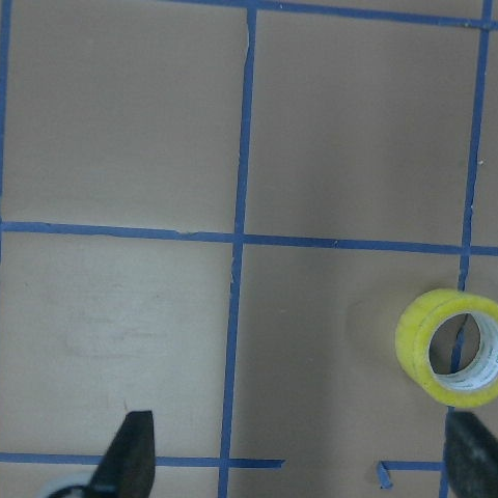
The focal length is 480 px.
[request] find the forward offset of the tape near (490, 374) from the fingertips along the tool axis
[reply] Approx. 31.3 centimetres.
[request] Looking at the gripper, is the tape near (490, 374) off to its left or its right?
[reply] It's right for the tape near (490, 374).
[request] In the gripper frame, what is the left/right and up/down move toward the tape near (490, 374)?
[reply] Move 21.6 centimetres right and 10.2 centimetres down.
